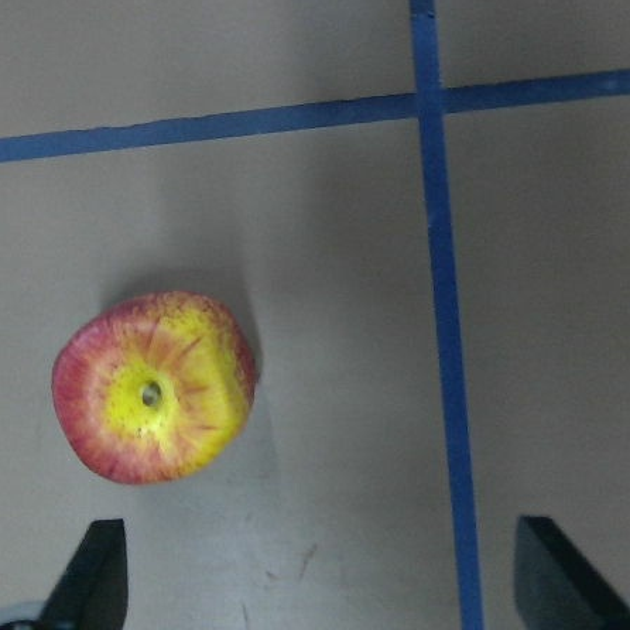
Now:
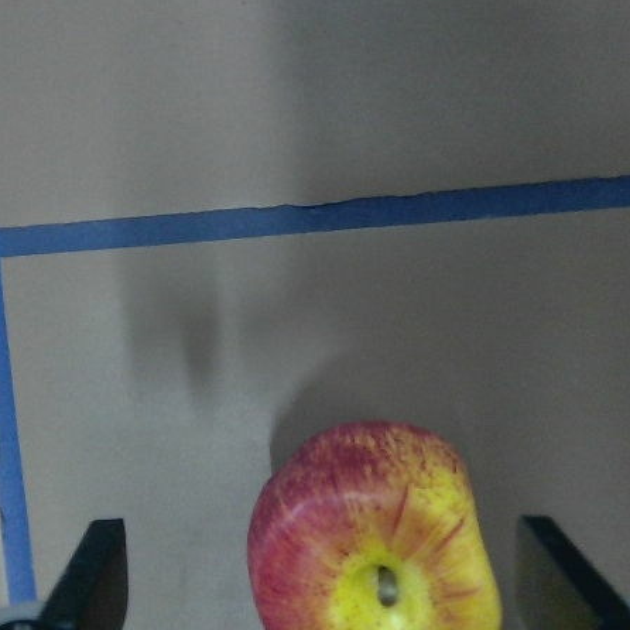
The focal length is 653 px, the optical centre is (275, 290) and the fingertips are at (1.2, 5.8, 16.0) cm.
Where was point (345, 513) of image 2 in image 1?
[113, 336]
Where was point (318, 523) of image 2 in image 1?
[94, 344]
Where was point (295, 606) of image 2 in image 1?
[80, 407]
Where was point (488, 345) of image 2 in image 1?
[262, 235]
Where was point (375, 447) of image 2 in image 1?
[151, 298]
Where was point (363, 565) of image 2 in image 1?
[134, 378]
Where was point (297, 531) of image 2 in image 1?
[79, 352]
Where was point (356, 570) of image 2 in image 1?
[127, 382]
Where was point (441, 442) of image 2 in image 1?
[208, 299]
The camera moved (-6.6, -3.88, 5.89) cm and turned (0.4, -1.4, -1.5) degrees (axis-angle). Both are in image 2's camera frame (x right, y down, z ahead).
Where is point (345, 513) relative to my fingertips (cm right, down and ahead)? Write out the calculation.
Match in image 1: (113, 336)
Lens distortion: small
Corrected for the turn = (113, 336) rotated by (-0.4, 1.4, 1.5) degrees = (129, 336)
Disparity in x = 129 - 345 = -216 px
Pixels from centre = 129 - 275 = -146 px
Depth = (focal length × move right - pixels from centre × move ahead) / disparity = (653 × (-6.6) - (-146) × 5.89) / (-216) = (-4309.8 - (-859.94)) / (-216) = -3449.86 / (-216) = 16.0 cm
Right of the camera = (x - centre x) × depth / focal length = (345 - 275) × 16.0 / 653 = 1.7 cm
Down from the camera = (y - centre y) × depth / focal length = (513 - 290) × 16.0 / 653 = 5.5 cm
From the fingertips = (right, down, depth) - fingertips = (1.7, 5.5, 16.0) - (1.2, 5.8, 16.0) = (0.5, -0.3, 0.0) cm
Between the fingers? yes
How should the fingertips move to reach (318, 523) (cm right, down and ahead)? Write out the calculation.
Match in image 1: (94, 344)
Lens distortion: small
Corrected for the turn = (94, 344) rotated by (-0.4, 1.4, 1.5) degrees = (110, 344)
Disparity in x = 110 - 318 = -208 px
Pixels from centre = 110 - 275 = -165 px
Depth = (focal length × move right - pixels from centre × move ahead) / disparity = (653 × (-6.6) - (-165) × 5.89) / (-208) = (-4309.8 - (-971.85)) / (-208) = -3337.95 / (-208) = 16.0 cm
Right of the camera = (x - centre x) × depth / focal length = (318 - 275) × 16.0 / 653 = 1.1 cm
Down from the camera = (y - centre y) × depth / focal length = (523 - 290) × 16.0 / 653 = 5.7 cm
From the fingertips = (right, down, depth) - fingertips = (1.1, 5.7, 16.0) - (1.2, 5.8, 16.0) = (-0.1, -0.1, 0.0) cm
Between the fingers? yes
